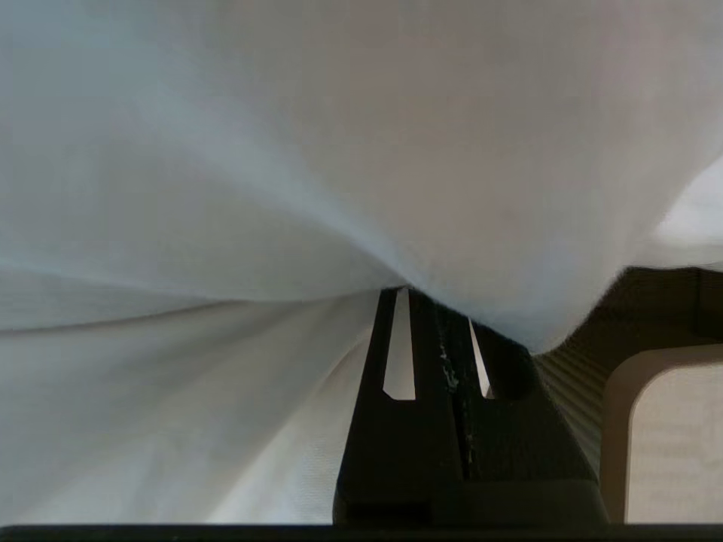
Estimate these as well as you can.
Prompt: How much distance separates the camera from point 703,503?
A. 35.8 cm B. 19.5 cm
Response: B

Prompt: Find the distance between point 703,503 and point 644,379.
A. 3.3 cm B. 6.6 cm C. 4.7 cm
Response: B

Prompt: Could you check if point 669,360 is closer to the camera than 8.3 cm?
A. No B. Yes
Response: A

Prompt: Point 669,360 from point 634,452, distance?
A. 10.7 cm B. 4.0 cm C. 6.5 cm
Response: B

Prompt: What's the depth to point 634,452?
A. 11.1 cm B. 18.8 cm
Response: B

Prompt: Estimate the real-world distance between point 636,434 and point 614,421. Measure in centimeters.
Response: 0.9 cm

